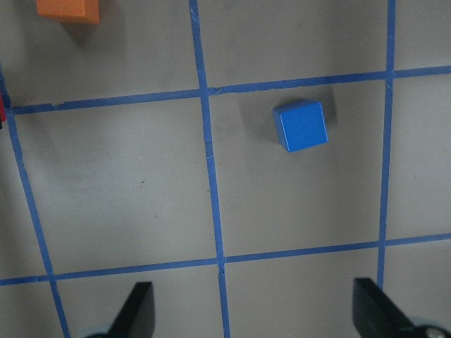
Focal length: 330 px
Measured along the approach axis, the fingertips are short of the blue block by 9.0 inches.
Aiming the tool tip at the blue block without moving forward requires 2.8 inches to the right and 3.5 inches up.
